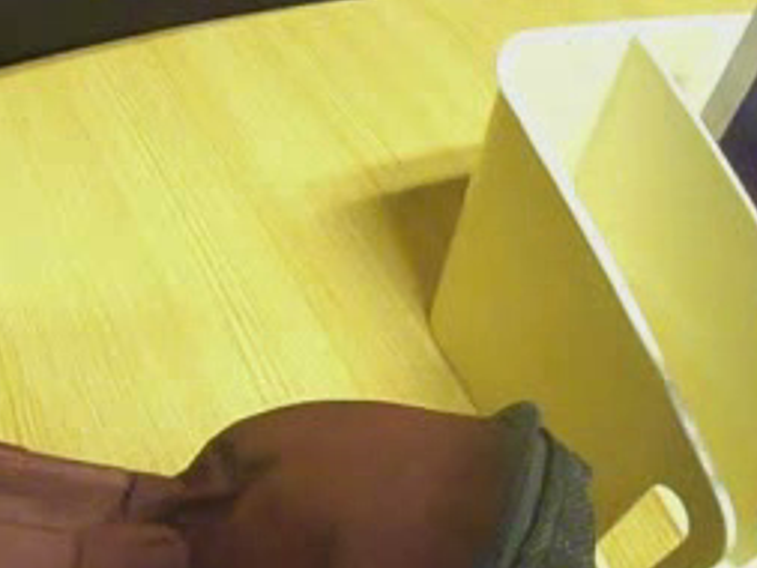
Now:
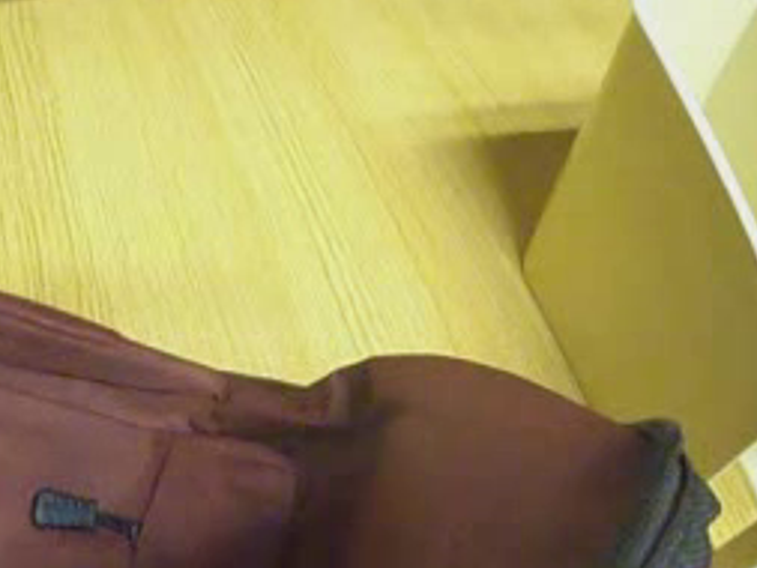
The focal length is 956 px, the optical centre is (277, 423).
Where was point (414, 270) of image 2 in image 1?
[325, 340]
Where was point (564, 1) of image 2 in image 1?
[453, 41]
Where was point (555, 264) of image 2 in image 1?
[457, 323]
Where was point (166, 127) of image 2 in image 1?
[73, 219]
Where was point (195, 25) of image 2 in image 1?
[92, 109]
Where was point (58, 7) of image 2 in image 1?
out of view
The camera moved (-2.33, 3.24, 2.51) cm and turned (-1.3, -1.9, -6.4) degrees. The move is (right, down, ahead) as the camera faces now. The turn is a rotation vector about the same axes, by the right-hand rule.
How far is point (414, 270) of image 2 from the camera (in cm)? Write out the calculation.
Match in image 1: (325, 340)
Lens distortion: too large to triangulate
Estimated depth ≈ 49.6 cm
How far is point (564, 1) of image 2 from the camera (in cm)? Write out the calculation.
Match in image 1: (453, 41)
Lens distortion: too large to triangulate
Estimated depth ≈ 64.9 cm
